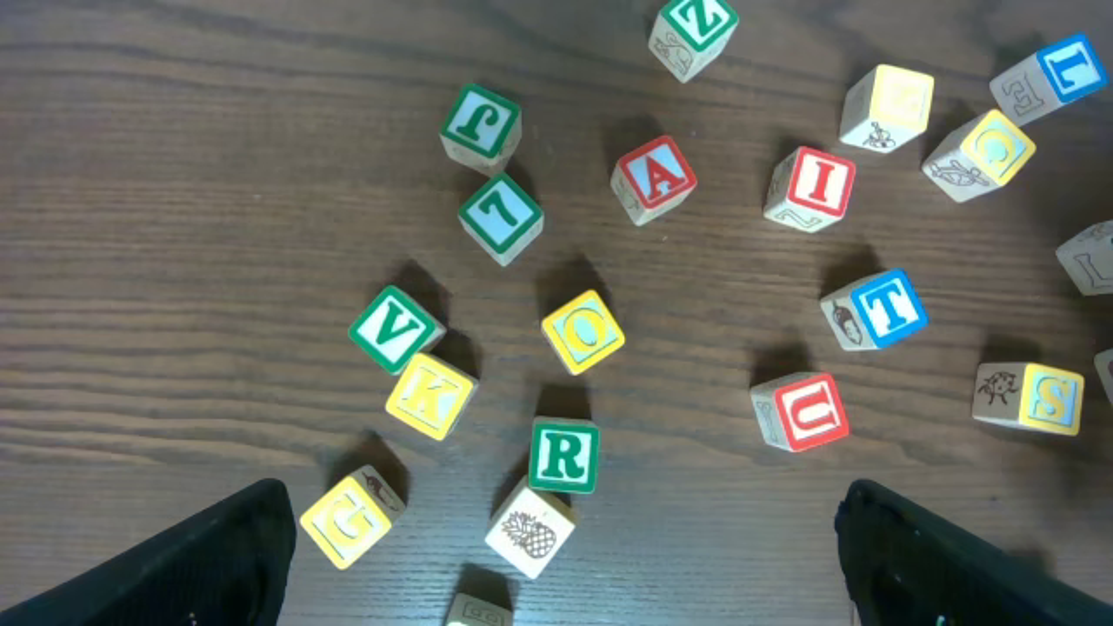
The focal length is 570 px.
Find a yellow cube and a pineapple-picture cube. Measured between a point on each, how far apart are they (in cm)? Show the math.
Yellow cube: at (581, 329), depth: about 25.9 cm
Pineapple-picture cube: at (531, 529), depth: about 24.9 cm
Gap in the image plane: about 9.1 cm
Depth gap = 25.9 - 24.9 = 1.0 cm
Straight-line distance = sqrt(gap in the image plane^2 + depth gap^2) = sqrt(9.1^2 + 1.0^2) = 9.2 cm
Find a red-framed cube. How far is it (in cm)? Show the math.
Location: (654, 181)
Edge pixels: (619, 199), (684, 160)
Apparent size = sqrt((684 - 619)^2 + (199 - 160)^2) = 76 px
Actual size: about 3.6 cm
Depth = focal length * actual size / apparent size = 570 * 3.6 / 76 = 27.0 cm
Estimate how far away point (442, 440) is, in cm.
28.0
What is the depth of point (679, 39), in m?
0.279
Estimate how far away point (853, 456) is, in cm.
29.0
